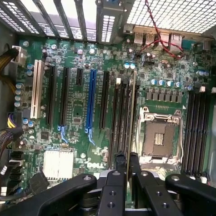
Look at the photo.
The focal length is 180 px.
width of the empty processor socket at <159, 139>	4.8 cm
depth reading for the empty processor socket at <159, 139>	29.4 cm
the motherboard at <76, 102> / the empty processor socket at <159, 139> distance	14.8 cm
